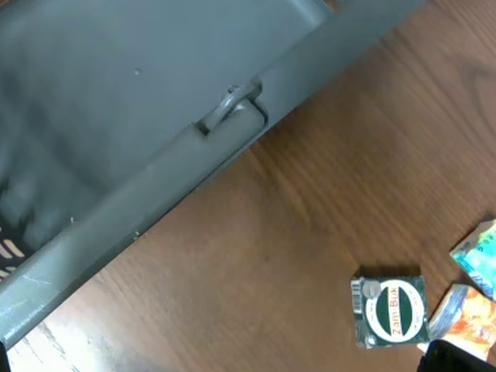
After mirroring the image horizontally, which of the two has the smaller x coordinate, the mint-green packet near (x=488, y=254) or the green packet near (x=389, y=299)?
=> the mint-green packet
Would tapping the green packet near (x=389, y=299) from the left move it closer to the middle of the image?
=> no
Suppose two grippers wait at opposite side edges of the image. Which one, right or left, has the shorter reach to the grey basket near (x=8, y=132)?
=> left
